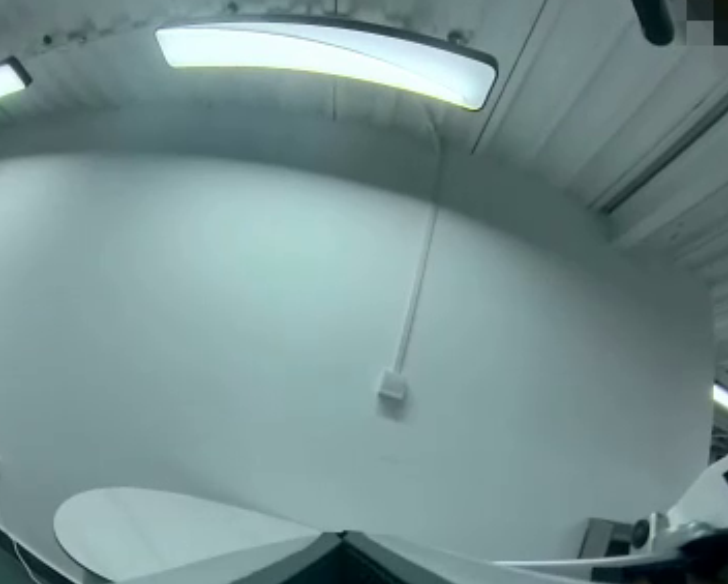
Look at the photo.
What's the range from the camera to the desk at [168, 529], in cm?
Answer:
Roughly 55.5 centimeters
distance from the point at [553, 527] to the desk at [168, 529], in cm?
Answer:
Roughly 139.5 centimeters
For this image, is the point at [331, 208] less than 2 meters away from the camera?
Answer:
Yes
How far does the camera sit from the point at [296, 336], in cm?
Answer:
Roughly 115.0 centimeters
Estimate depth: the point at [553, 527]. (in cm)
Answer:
Roughly 91.7 centimeters
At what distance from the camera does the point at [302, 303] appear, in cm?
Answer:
Roughly 120.6 centimeters
